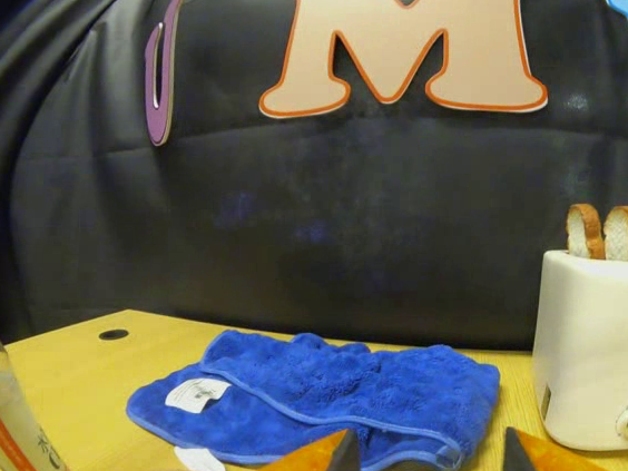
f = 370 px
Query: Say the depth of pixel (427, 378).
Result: about 28.0 cm
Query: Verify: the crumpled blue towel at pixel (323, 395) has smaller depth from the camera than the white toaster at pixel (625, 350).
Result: no
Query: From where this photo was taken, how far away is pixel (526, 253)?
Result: about 38.0 cm
